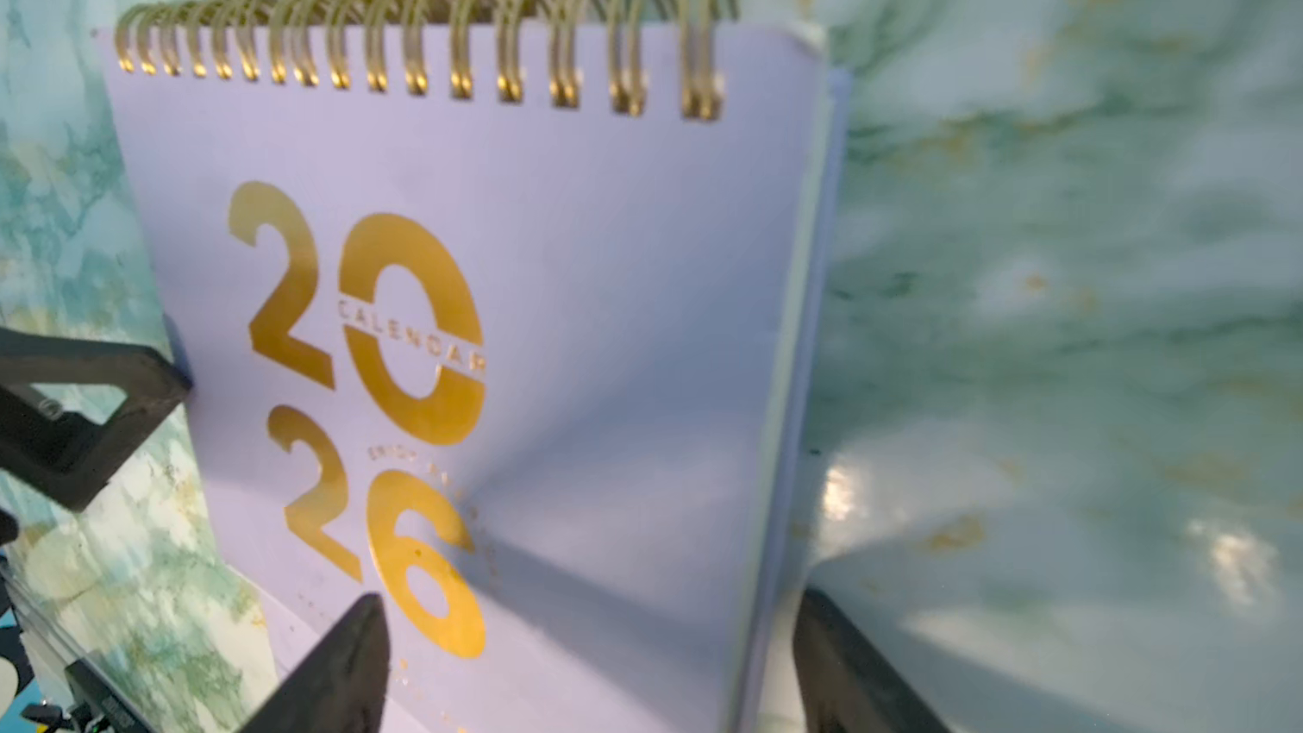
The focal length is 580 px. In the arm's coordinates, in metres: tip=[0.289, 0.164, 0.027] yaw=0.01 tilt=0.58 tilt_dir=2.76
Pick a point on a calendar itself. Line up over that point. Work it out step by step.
Calendar itself: at (484, 247)
Spot straight below the gripper: (589, 612)
Error right in the image ≈ -0.015 m
Error up in the image ≈ 0.057 m
Image right, in the arm's axes = (cos(yaw), sin(yaw)) = (cos(0.01), sin(0.01)) = (1.000, 0.010)
Image up, in the arm's axes = (-sin(yaw), cos(yaw)) = (-0.010, 1.000)
Move = error right * image right + error up * image up = -0.015 * (1.000, 0.010) + 0.057 * (-0.010, 1.000) = (-0.016, 0.057) m
New position = tip + move = (0.289, 0.164) + (-0.016, 0.057) = (0.273, 0.221) m
Distance to move = sqrt((-0.016)^2 + 0.057^2) = 0.059 m
Already lined up (within 0.02 m)? 0.059 >= 0.02, so no
